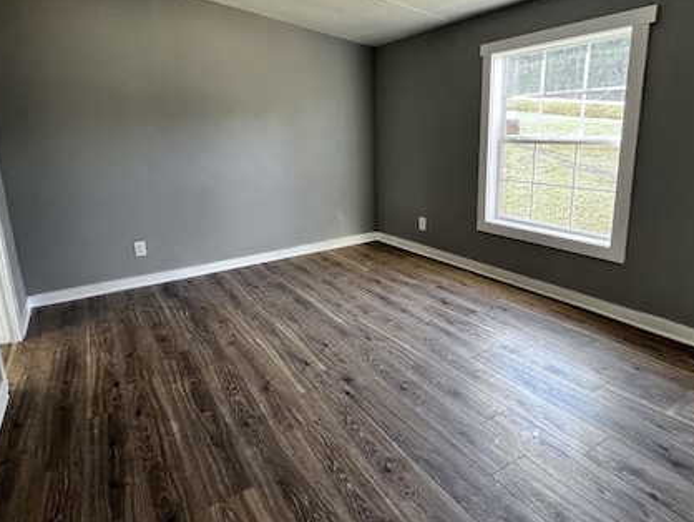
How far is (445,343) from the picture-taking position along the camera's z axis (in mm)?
2660

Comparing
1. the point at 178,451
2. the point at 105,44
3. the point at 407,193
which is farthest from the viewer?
the point at 407,193

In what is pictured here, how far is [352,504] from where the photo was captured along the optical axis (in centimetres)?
156

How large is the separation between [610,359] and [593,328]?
0.39 metres

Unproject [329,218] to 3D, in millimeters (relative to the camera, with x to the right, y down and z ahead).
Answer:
(-229, -520, 4599)

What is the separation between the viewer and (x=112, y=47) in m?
2.97

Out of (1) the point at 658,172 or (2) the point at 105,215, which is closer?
(1) the point at 658,172

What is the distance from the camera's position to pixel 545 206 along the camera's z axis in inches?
131

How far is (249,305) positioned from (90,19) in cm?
259

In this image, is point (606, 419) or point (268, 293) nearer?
point (606, 419)

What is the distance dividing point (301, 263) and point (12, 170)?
255 centimetres

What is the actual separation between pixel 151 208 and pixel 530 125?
330 cm

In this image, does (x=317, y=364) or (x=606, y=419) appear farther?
(x=317, y=364)

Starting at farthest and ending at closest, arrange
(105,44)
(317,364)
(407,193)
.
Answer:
(407,193), (105,44), (317,364)

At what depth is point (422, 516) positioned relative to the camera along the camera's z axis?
153 centimetres

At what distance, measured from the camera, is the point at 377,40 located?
4120mm

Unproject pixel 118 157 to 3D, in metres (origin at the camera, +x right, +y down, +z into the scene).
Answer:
(-1.94, -0.89, 3.19)

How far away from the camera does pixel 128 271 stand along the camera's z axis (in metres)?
3.48

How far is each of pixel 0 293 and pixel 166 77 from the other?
2.07 m

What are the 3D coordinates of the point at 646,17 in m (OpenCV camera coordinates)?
(1.75, -1.45, 2.36)

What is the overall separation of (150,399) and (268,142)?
2654 millimetres

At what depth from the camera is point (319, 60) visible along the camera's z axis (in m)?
4.02

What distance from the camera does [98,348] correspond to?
258cm
